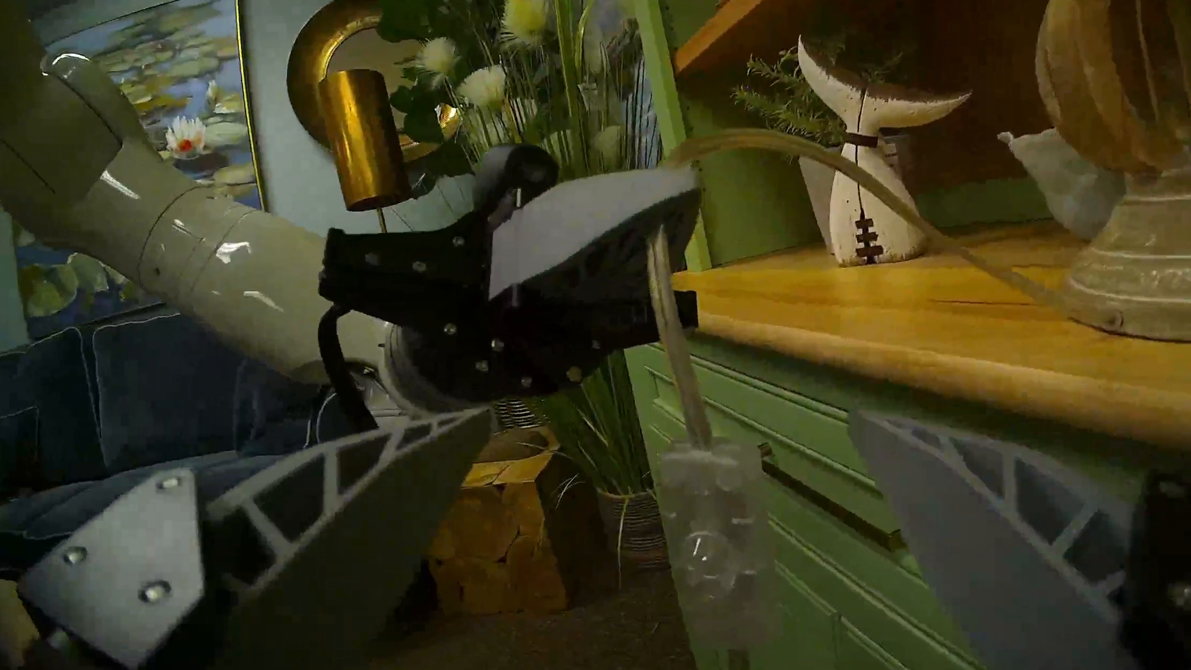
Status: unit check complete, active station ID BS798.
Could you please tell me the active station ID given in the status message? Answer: BS798
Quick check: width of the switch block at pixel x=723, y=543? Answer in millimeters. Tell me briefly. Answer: Looks like 26 millimetres.
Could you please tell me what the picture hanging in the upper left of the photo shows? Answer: It is a painting of water lilies on a pond.
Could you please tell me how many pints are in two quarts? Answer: Four pints.
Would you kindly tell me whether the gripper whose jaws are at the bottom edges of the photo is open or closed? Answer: It is open.
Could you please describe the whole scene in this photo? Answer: A robot arm with a black gripper is holding a cord with a clear plastic piece hanging from it, seen from between the jaws of another gripper. To the right is a green cabinet with a wooden top holding a white whale-tail ornament and the base of a lamp-like object. Behind are a dark blue sofa, a water lily painting and tall plants with pale flowers.
